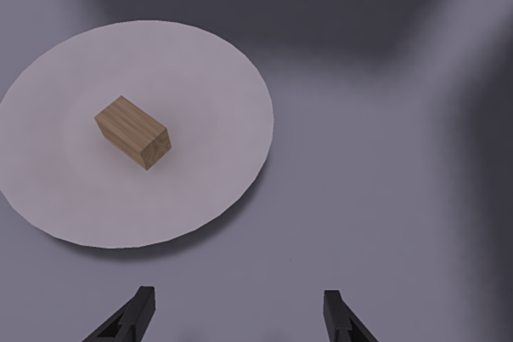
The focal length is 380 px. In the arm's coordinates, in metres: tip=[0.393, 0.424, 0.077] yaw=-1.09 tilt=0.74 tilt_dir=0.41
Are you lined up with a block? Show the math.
Block: at (133, 132)
Where the gripper would land if it went straight down: (236, 329)
Offset right in the picture ~ -0.090 m
Offset up in the picture ~ 0.139 m
Picture right, in the arm's axes = (cos(yaw), sin(yaw)) = (cos(-1.09), sin(-1.09)) = (0.462, -0.887)
Picture up, in the arm's axes = (-sin(yaw), cos(yaw)) = (0.887, 0.462)
Move = offset right * picture right + offset up * picture up = -0.090 * (0.462, -0.887) + 0.139 * (0.887, 0.462) = (0.082, 0.144) m
Goal = tip + move = (0.393, 0.424) + (0.082, 0.144) = (0.475, 0.568) m
Distance to move = sqrt(0.082**2 + 0.144**2) = 0.166 m
Lined up (within 0.02 m)? 0.166 >= 0.02, so no
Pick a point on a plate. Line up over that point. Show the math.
Plate: at (99, 178)
Where the gripper would land if it went straight down: (236, 329)
Offset right in the picture ~ -0.120 m
Offset up in the picture ~ 0.112 m
Picture right, in the arm's axes = (cos(yaw), sin(yaw)) = (cos(-1.09), sin(-1.09)) = (0.462, -0.887)
Picture up, in the arm's axes = (-sin(yaw), cos(yaw)) = (0.887, 0.462)
Move = offset right * picture right + offset up * picture up = -0.120 * (0.462, -0.887) + 0.112 * (0.887, 0.462) = (0.044, 0.158) m
Goal = tip + move = (0.393, 0.424) + (0.044, 0.158) = (0.437, 0.582) m
Distance to move = sqrt(0.044**2 + 0.158**2) = 0.164 m
Lined up before the move (within 0.02 m)? 0.164 >= 0.02, so no
